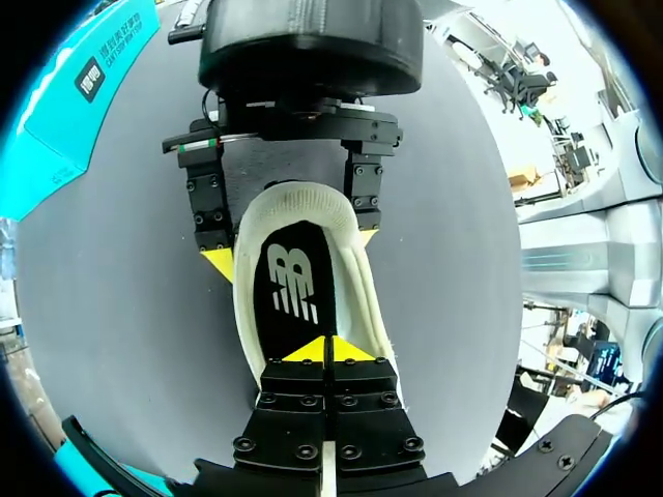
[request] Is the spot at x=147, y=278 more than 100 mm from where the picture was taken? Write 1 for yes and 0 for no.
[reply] 1
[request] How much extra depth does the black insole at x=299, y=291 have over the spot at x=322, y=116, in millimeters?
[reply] 56 mm
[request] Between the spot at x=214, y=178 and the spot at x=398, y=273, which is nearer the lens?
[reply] The spot at x=214, y=178
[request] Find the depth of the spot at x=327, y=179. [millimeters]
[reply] 200 mm
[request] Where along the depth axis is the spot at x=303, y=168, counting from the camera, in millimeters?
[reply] 194 mm
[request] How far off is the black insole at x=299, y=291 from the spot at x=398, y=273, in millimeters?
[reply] 112 mm
